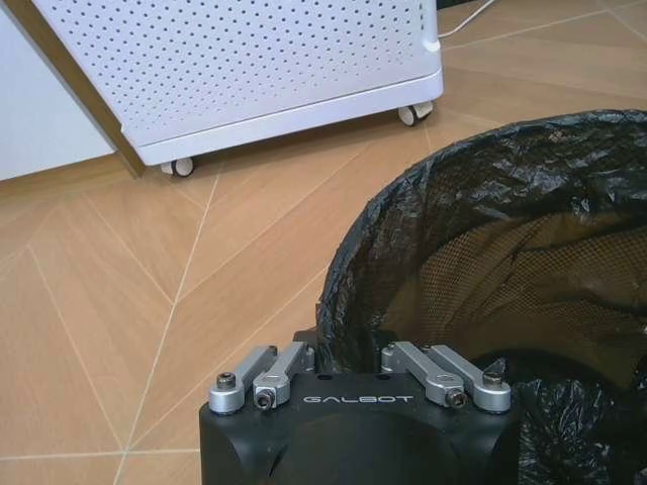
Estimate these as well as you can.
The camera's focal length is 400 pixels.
Operator: Which one's further back, the surface at (129, 224) or the surface at (356, 74)?
A: the surface at (129, 224)
B: the surface at (356, 74)
Robot: A
Operator: Checking: how far is the surface at (356, 74) from the surface at (129, 224)?
A: 48 centimeters
B: 11 centimeters
C: 23 centimeters
D: 5 centimeters
Robot: A
Operator: Please compare the surface at (510, 34) and the surface at (103, 27) and say which is nearer to the camera.
A: the surface at (510, 34)
B: the surface at (103, 27)
Robot: B
Operator: How far back from the lens is the surface at (199, 199)?
A: 73 centimeters
B: 25 centimeters
C: 42 centimeters
Robot: A
Operator: I want to know how far the surface at (103, 27) is from the surface at (199, 199).
A: 12 centimeters
B: 19 centimeters
C: 29 centimeters
Robot: C
Operator: Compared with the surface at (75, 194), is the surface at (178, 52) farther from the camera?
A: Yes
B: No
Robot: B
Operator: What's the straight distance from the surface at (75, 194) over to the surface at (510, 34)?
A: 99 centimeters
B: 199 centimeters
C: 49 centimeters
D: 401 centimeters
Robot: A
